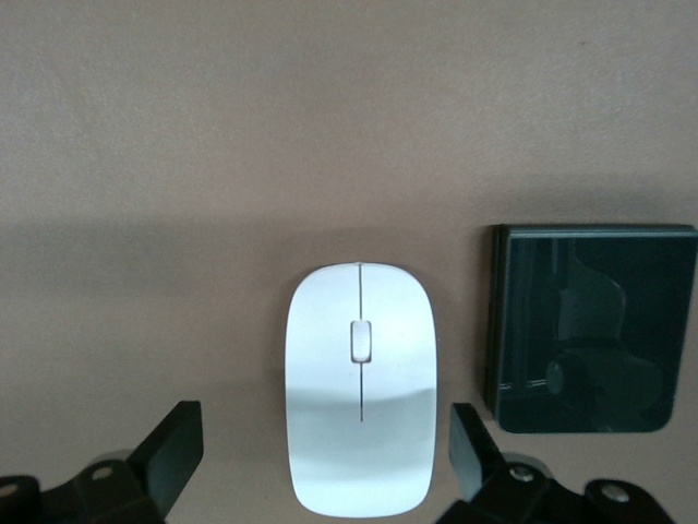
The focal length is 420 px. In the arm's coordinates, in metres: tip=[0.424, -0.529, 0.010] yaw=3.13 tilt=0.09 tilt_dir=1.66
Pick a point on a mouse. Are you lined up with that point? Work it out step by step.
Mouse: at (360, 371)
Going straight down, the gripper lands at: (325, 426)
Gap right in the picture ~ 0.014 m
Gap up in the picture ~ 0.026 m
Picture right, in the arm's axes = (cos(yaw), sin(yaw)) = (cos(3.13), sin(3.13)) = (-1.000, 0.012)
Picture up, in the arm's axes = (-sin(yaw), cos(yaw)) = (-0.012, -1.000)
Move = gap right * picture right + gap up * picture up = 0.014 * (-1.000, 0.012) + 0.026 * (-0.012, -1.000) = (-0.014, -0.026) m
New position = tip + move = (0.424, -0.529) + (-0.014, -0.026) = (0.410, -0.555) m
Length of the move = sqrt((-0.014)**2 + (-0.026)**2) = 0.030 m
Lined up (within 0.02 m)? 0.030 >= 0.02, so no
